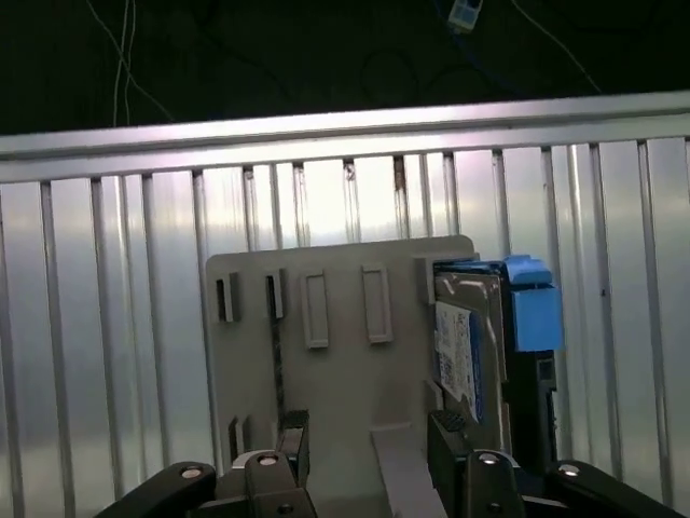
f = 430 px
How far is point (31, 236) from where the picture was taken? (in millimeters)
I'd say 331 mm.
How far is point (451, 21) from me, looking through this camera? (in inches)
Its depth is about 45.3 in.
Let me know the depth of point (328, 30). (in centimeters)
I'd say 114.8 cm.
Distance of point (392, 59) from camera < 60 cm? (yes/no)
No.
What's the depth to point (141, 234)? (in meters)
0.334 m.
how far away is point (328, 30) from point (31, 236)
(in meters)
Looks like 1.038 m.
